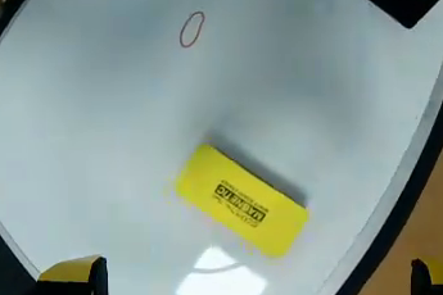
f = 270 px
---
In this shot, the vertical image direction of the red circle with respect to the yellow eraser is up.
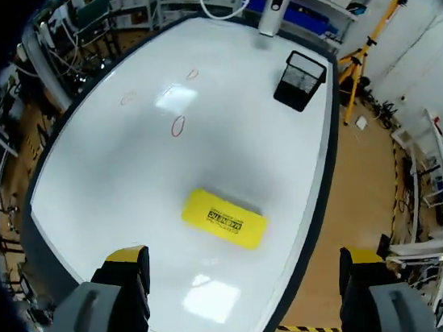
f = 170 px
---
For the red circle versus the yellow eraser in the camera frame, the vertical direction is up.
